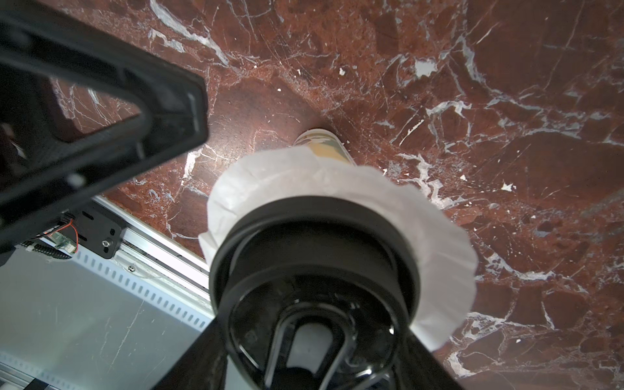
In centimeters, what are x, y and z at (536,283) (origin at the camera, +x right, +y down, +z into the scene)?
(30.5, 10.7, 28.8)

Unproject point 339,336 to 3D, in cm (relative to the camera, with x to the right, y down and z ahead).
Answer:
(1.2, 4.6, 7.6)

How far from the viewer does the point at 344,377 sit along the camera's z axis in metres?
0.09

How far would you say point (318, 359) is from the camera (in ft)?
0.26

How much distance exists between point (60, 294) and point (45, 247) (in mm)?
107

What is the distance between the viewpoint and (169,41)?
21.9 centimetres

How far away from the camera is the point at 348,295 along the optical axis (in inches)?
2.81

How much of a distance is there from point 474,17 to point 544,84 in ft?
0.30

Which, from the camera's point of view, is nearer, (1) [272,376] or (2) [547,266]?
(1) [272,376]

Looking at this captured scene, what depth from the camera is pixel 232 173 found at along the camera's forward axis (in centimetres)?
8.0

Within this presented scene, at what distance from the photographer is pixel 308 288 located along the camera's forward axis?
71mm

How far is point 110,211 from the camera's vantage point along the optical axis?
0.978ft

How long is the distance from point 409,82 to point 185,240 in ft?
1.08

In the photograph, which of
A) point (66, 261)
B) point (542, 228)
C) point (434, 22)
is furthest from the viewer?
point (66, 261)

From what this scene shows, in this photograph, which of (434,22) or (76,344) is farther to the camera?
(76,344)

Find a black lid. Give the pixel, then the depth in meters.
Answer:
(314, 256), 0.067 meters

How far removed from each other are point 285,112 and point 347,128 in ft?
0.23

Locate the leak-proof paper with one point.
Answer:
(438, 242)

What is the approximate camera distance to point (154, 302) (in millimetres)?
354
